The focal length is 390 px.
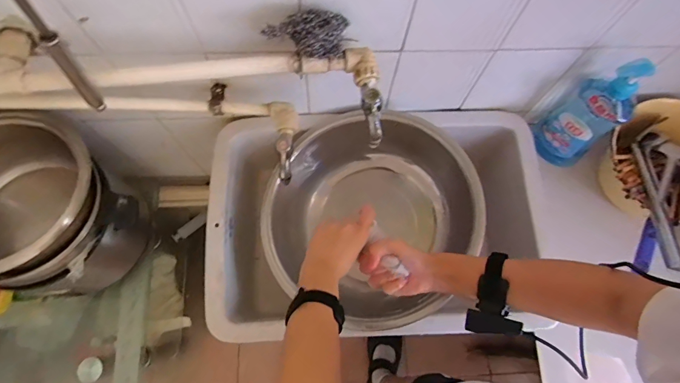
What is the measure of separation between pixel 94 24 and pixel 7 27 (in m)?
0.116

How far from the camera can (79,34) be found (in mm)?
530

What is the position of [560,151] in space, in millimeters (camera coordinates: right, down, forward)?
(432, -78, 756)

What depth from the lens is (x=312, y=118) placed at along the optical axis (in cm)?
75.4

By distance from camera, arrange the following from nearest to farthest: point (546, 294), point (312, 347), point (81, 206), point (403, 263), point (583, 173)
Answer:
1. point (312, 347)
2. point (546, 294)
3. point (403, 263)
4. point (81, 206)
5. point (583, 173)

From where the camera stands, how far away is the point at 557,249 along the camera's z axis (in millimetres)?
717

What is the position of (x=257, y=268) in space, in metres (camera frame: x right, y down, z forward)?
(-0.176, 0.164, 0.830)

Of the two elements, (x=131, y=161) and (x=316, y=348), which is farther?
(x=131, y=161)

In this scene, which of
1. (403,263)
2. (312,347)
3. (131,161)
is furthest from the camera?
(131,161)

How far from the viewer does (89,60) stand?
1.884ft

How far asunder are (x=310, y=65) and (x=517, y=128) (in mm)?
444

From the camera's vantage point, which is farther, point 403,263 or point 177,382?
point 177,382

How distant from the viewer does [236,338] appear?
2.133ft

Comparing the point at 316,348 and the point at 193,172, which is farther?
the point at 193,172

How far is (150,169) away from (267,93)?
1.446 feet

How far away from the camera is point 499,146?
75.0cm

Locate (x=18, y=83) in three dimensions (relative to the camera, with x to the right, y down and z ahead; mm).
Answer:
(-422, -141, 508)

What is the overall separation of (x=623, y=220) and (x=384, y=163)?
48.9cm

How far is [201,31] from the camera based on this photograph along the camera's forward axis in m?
0.534

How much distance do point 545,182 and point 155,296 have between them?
1.088m

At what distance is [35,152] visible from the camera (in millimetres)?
768

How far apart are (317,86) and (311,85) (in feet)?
0.038

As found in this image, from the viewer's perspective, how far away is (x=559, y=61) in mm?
624
